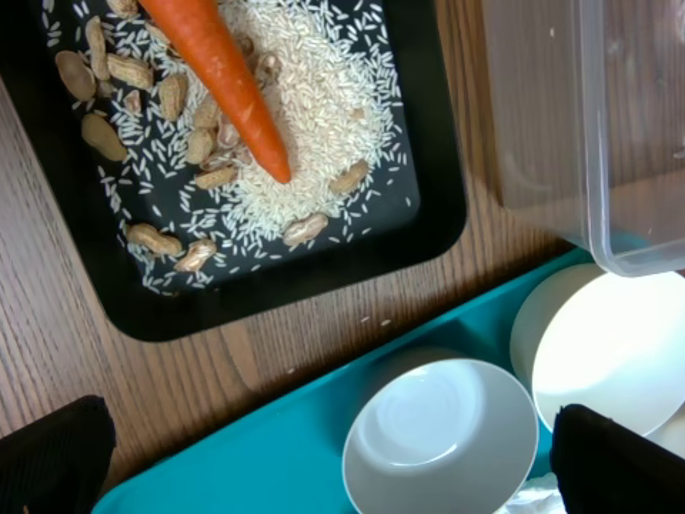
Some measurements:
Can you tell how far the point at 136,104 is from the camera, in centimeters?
22.8 centimeters.
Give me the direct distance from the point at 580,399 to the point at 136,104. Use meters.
0.334 meters.
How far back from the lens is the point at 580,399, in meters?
0.323 meters.
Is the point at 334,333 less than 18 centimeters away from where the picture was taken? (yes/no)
No.
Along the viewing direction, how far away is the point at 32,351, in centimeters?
25.3 centimeters.
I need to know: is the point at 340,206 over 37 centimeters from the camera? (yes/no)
No.
